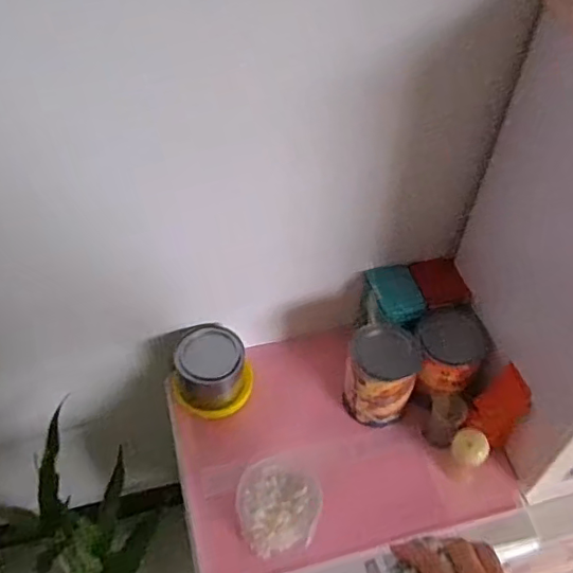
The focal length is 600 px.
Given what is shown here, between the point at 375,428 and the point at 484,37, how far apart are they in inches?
21.81

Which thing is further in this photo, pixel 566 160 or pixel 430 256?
pixel 430 256

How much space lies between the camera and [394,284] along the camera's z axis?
2.959ft

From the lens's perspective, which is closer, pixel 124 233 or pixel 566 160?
pixel 566 160

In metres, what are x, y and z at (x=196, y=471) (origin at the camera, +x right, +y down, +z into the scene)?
(-0.124, 0.256, 0.842)

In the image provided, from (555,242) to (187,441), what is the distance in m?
0.559

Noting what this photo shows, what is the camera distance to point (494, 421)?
32.49 inches

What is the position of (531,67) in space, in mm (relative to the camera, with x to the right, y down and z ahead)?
(281, -252, 686)

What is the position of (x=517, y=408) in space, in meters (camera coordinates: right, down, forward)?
(0.314, 0.165, 0.816)

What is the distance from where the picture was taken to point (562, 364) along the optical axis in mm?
805

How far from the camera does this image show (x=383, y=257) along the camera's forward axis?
36.31 inches

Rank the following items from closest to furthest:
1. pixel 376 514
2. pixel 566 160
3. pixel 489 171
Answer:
pixel 566 160 → pixel 489 171 → pixel 376 514

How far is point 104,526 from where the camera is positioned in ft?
2.698

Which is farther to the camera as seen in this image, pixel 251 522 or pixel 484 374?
pixel 484 374

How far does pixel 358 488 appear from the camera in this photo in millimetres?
890

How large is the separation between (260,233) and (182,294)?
156 millimetres

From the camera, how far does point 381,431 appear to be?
89.6 cm

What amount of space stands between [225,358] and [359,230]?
11.03 inches

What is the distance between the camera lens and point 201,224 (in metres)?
0.924

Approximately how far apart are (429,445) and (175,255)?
1.550ft

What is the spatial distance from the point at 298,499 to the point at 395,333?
26.6 centimetres

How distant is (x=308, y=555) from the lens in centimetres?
85.2

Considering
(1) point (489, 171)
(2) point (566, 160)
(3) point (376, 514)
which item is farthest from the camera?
(3) point (376, 514)
